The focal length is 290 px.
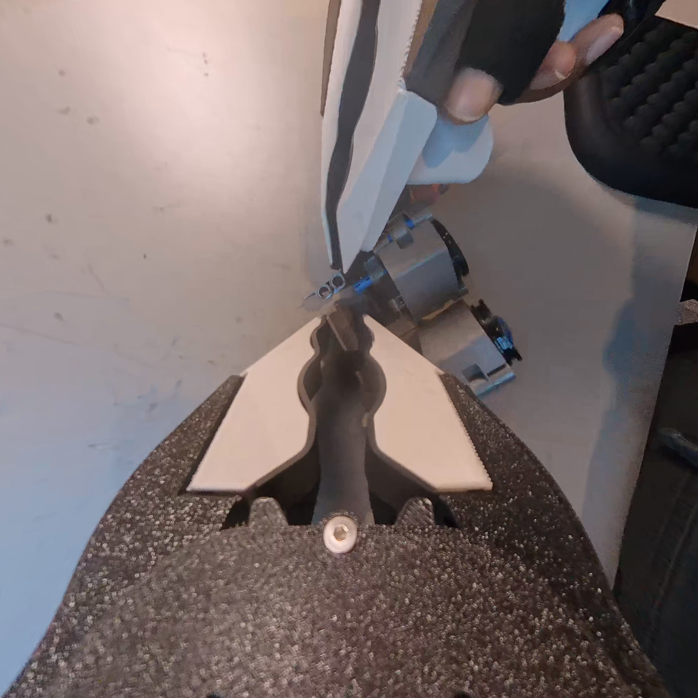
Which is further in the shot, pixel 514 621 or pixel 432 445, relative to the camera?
pixel 432 445

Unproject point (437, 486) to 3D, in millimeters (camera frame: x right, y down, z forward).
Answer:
(19, 30, 64)

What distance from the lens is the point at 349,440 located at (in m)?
0.151

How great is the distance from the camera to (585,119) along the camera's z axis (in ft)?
0.625

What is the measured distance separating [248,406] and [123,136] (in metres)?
0.162

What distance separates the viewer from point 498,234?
0.183 metres

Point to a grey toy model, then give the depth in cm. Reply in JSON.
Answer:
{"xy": [419, 279], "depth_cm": 12.7}

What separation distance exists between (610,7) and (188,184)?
7.60 inches

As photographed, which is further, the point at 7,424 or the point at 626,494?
the point at 626,494

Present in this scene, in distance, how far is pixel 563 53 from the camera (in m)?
0.108

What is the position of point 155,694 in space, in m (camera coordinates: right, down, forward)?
(-0.024, 0.043, 0.036)

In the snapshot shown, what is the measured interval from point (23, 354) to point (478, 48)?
20.4cm

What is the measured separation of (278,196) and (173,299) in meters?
0.077

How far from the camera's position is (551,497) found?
2.45 inches

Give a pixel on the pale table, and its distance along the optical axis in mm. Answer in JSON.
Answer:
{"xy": [151, 188], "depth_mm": 147}

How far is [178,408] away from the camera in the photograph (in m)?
0.138

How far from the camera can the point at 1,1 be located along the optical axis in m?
0.143

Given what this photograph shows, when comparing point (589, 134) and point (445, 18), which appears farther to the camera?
point (589, 134)

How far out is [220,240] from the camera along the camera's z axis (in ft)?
0.494
